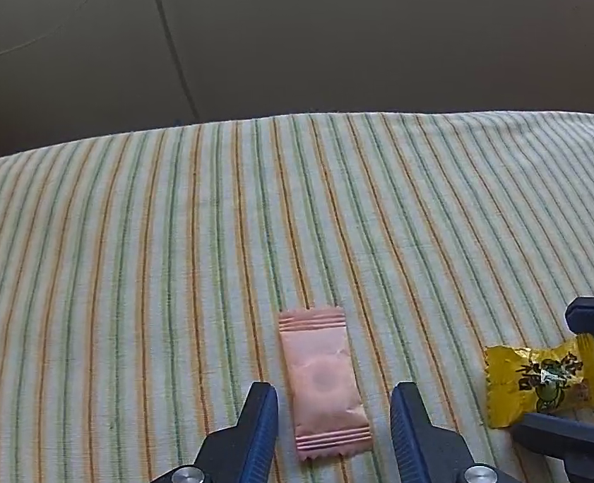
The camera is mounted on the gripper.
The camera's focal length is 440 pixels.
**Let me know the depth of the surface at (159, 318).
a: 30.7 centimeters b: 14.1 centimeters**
b

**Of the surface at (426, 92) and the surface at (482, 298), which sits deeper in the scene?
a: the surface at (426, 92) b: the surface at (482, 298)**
a

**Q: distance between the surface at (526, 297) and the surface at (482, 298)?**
2.0 centimeters

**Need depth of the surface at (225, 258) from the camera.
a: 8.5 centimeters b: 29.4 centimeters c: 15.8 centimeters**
c

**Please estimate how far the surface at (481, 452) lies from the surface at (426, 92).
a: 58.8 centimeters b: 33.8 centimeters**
a

